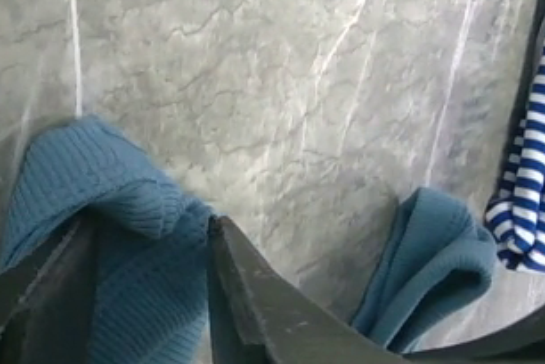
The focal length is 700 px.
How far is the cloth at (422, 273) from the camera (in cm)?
25.1
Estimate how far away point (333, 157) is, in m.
0.23
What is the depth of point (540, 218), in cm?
34.2
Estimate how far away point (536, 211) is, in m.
0.34
